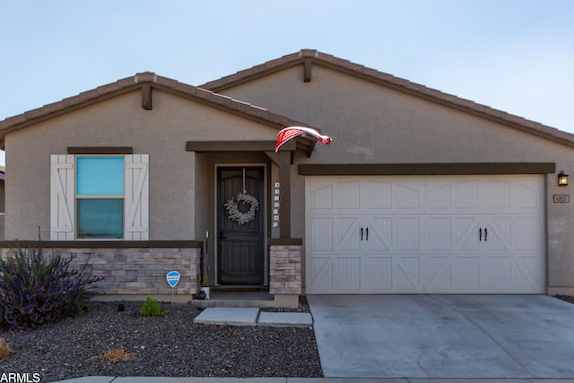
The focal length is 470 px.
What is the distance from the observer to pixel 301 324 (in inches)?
267

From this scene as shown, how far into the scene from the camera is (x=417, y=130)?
9429 mm

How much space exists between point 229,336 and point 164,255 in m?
2.24

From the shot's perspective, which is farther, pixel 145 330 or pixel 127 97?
pixel 127 97

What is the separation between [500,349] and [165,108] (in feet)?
20.8

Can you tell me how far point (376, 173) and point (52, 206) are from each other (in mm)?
5967

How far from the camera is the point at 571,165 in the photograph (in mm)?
9311

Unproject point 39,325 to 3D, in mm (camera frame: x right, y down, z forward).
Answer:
(-3478, 1882, 6600)

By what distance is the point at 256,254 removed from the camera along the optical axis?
31.5 ft

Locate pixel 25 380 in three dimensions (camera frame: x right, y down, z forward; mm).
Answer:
(-2756, 1991, 4961)

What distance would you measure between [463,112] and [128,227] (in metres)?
6.80

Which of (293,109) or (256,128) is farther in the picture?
(293,109)

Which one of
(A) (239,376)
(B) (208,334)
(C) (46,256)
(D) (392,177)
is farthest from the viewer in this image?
(D) (392,177)

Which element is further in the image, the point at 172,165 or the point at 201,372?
the point at 172,165

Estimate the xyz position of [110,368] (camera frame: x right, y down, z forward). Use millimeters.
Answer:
(-1977, 1982, 5267)

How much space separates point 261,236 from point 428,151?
3804 mm

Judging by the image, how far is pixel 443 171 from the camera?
30.4 ft

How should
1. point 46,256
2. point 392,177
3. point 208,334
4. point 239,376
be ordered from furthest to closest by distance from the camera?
1. point 392,177
2. point 46,256
3. point 208,334
4. point 239,376

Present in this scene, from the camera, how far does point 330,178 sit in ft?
30.7

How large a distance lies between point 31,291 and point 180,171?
113 inches

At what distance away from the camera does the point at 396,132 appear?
944 cm

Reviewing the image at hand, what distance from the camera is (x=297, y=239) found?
7.78 meters

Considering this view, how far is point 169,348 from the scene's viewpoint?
19.1 ft
